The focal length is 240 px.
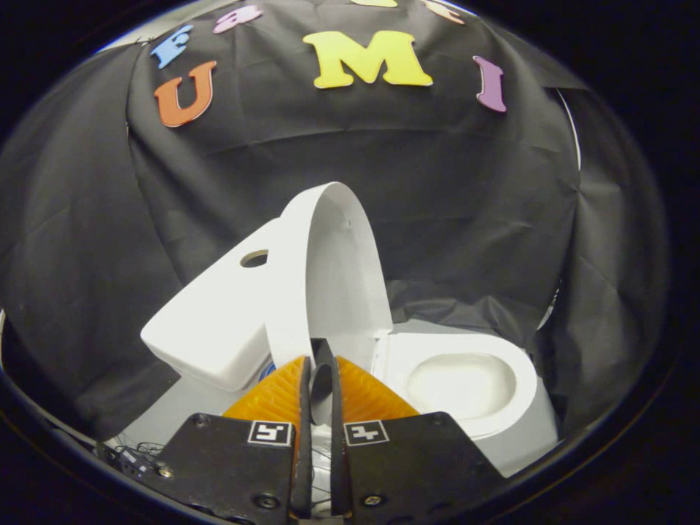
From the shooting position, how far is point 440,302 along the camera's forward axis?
112.5 cm

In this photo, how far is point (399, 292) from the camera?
3.880 feet

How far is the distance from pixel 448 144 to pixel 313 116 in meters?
0.513

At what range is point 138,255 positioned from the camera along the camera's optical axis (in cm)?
80.8

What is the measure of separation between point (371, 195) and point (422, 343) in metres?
0.638

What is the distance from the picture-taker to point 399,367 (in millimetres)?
446

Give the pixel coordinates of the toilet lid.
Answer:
[340, 269]

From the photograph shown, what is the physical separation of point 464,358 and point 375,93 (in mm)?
961

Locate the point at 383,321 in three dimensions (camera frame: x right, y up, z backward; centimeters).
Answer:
(7.9, -15.5, -52.7)

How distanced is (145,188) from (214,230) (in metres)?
0.484

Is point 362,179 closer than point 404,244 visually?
Yes

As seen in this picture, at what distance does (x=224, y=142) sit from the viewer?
708 millimetres

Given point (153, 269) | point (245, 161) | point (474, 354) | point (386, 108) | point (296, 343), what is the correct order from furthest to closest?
1. point (153, 269)
2. point (245, 161)
3. point (386, 108)
4. point (474, 354)
5. point (296, 343)

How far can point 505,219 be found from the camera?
0.889 metres

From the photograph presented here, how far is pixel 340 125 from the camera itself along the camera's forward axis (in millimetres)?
697

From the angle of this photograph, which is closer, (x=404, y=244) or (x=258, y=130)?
(x=258, y=130)

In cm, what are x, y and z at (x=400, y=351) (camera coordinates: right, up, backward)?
(11.9, -22.7, -48.7)

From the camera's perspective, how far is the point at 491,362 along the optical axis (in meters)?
0.467
